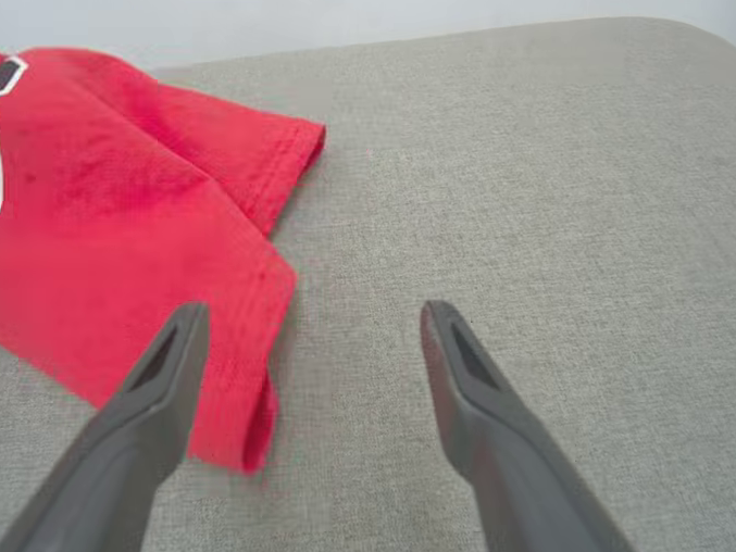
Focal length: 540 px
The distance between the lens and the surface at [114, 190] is 240 mm.
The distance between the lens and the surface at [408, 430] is 205 mm.
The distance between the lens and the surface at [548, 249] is 258 mm.
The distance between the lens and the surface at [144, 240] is 235 mm.
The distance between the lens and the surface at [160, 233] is 238 mm.
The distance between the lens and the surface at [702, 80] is 375 mm.
